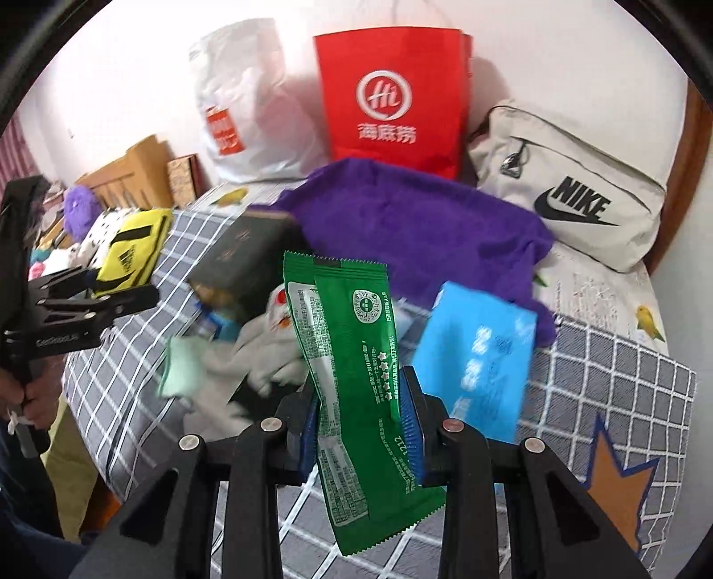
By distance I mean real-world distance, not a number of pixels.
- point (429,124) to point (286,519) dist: 49.4 cm
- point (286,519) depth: 16.1 cm
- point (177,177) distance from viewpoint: 71.5 cm
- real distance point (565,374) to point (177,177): 109.8 cm
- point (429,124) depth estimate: 33.3 cm
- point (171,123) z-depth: 59.1 cm
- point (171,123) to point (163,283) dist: 70.5 cm
